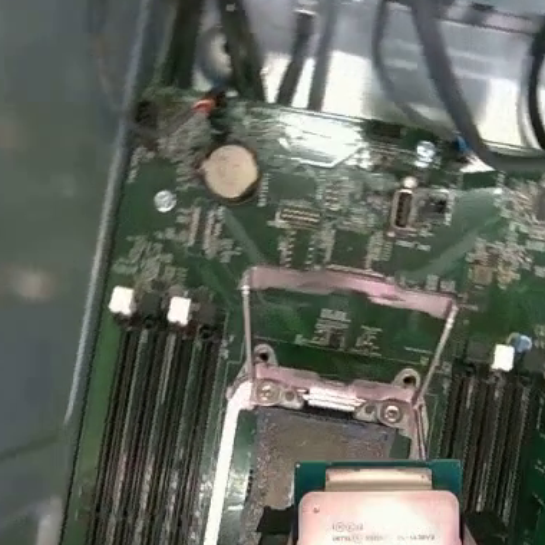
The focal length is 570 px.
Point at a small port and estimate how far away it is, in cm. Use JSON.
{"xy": [400, 214], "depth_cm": 20.7}
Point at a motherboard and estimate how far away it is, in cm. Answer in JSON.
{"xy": [334, 290], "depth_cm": 21.8}
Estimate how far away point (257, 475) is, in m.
0.21
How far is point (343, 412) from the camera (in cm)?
21.3
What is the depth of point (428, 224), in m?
0.22
